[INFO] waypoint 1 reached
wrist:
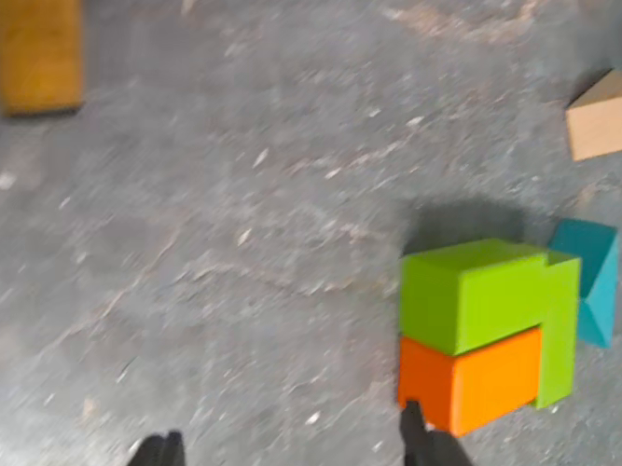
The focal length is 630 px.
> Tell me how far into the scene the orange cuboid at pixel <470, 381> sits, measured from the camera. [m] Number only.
0.256
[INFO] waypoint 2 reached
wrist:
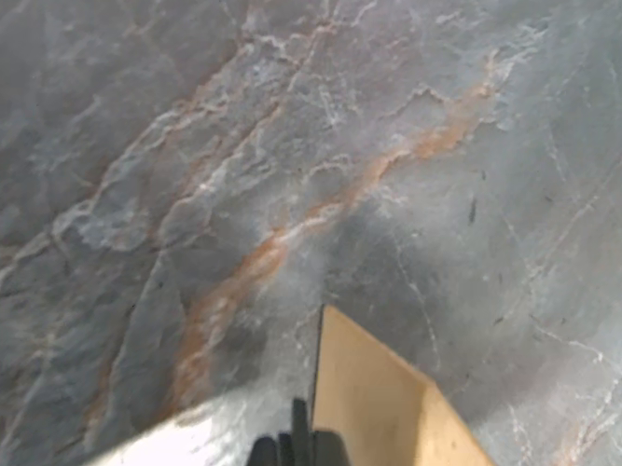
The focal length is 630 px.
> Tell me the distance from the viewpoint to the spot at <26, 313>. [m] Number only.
0.091
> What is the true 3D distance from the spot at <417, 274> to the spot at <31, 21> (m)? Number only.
0.084
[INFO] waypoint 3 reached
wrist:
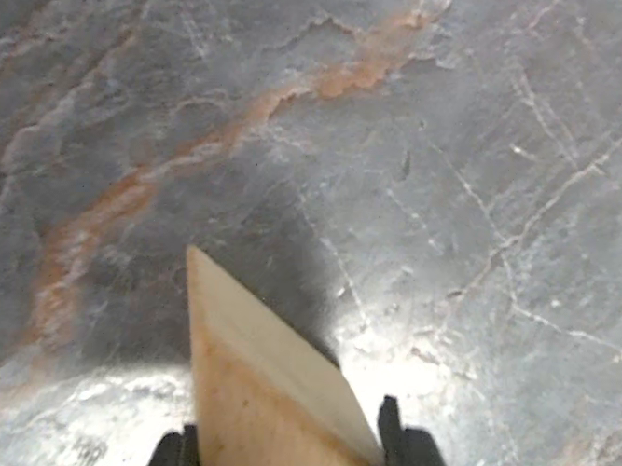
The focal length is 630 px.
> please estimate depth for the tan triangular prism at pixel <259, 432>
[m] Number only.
0.095
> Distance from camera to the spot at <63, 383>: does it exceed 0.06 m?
Yes
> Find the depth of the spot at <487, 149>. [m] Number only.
0.117
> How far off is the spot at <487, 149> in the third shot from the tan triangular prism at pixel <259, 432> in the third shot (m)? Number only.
0.062
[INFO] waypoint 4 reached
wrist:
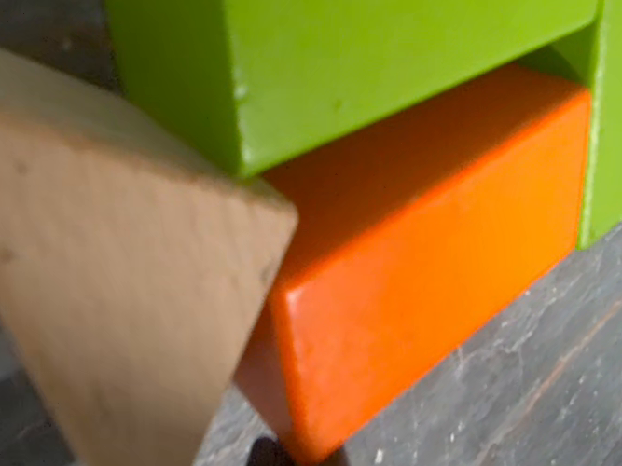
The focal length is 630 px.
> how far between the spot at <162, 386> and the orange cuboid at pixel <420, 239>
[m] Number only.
0.035
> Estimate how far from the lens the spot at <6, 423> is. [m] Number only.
0.089
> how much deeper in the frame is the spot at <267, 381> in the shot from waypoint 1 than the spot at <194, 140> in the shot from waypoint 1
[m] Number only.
0.037
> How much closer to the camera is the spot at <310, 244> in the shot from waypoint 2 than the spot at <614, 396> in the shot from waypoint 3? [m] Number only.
0.030
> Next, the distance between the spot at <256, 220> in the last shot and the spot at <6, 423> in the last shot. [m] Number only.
0.052
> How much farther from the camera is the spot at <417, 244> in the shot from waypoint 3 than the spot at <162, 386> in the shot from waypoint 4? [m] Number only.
0.056
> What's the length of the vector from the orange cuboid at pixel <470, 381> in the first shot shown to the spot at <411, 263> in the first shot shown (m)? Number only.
0.047
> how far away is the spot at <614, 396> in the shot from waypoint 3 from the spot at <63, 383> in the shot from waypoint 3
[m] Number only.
0.112
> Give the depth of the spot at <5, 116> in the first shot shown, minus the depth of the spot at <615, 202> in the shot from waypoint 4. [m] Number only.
0.027
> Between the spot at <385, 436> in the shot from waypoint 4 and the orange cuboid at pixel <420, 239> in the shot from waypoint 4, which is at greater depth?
spot at <385, 436> in the shot from waypoint 4
